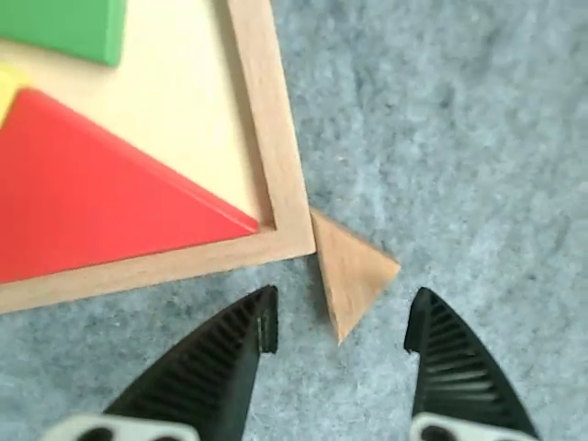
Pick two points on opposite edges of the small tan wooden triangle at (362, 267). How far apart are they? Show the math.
Real size ≈ 2.4 cm
Endpoints: (322, 276), (396, 261)
Size in the image = √((396 − 322)² + (276 − 261)²) = 76 px
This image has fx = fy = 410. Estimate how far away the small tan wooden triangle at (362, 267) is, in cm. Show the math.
Distance = focal length × real size / size in the image = 410 × 2.4 / 76 = 12.9 cm
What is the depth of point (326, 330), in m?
0.143
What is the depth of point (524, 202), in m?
0.134
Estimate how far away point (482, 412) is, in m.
0.079
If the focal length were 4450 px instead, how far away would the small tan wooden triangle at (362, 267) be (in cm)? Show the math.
Distance = focal length × real size / size in the image = 4450 × 2.4 / 76 = 140.5 cm
